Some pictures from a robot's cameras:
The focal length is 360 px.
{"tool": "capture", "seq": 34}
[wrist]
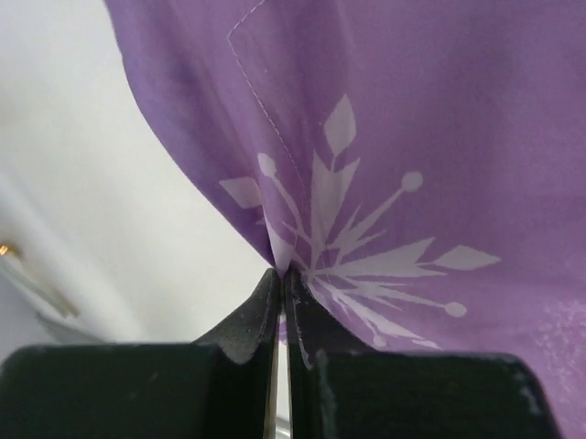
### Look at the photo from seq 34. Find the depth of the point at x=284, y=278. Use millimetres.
128 millimeters

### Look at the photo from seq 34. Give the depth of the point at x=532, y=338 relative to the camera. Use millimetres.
130 millimeters

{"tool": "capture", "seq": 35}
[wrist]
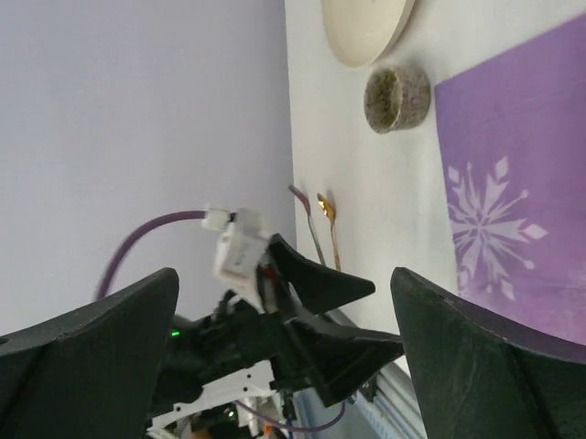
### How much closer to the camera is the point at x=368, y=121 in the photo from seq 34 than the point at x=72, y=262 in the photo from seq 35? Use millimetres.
622 millimeters

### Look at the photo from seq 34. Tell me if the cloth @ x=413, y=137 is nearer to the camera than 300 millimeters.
yes

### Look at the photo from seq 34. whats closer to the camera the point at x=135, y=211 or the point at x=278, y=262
the point at x=278, y=262

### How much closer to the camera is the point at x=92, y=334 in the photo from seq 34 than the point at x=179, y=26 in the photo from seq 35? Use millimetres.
174 millimeters

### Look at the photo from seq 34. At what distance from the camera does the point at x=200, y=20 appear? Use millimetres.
124 millimeters

